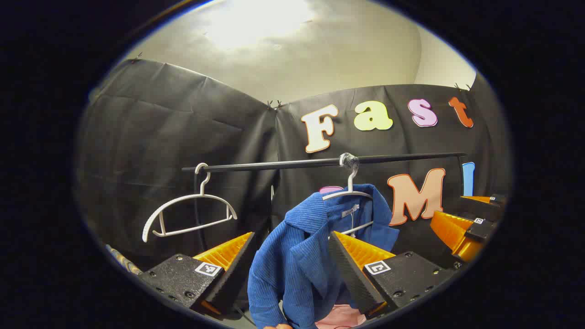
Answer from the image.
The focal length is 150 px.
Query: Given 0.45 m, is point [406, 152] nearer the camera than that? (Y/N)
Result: N
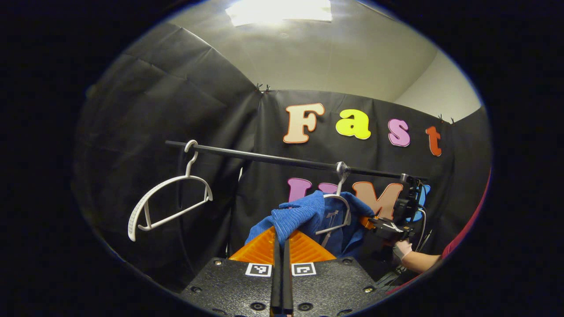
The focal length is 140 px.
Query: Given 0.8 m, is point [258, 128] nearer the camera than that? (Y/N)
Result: N
